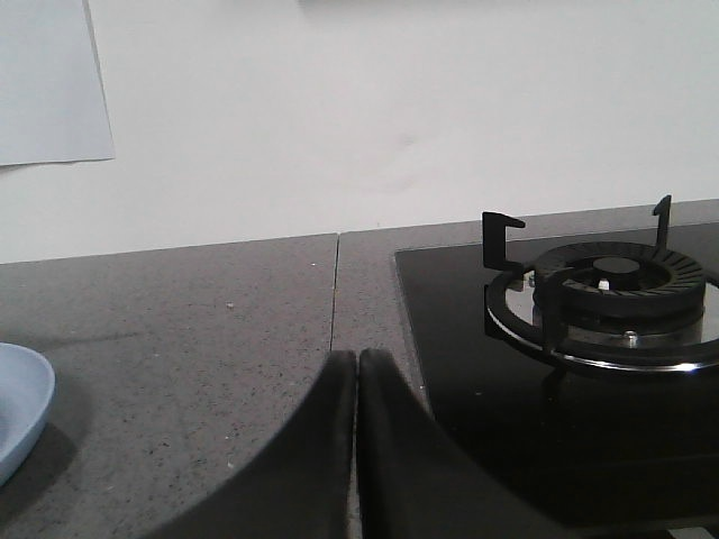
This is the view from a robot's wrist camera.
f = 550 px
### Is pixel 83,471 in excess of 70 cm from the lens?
no

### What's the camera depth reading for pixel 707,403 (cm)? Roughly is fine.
about 30 cm

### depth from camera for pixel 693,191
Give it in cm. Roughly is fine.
about 66 cm

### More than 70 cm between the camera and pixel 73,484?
no

